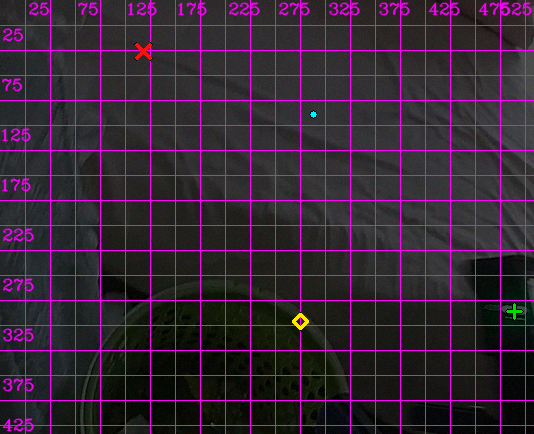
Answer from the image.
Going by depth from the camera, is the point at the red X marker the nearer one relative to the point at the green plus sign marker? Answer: nope
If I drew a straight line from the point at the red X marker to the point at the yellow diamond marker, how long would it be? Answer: 17.3 inches
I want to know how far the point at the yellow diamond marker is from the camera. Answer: 20.1 inches
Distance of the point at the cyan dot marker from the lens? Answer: 28.9 inches
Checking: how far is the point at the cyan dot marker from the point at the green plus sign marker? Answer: 23.0 inches
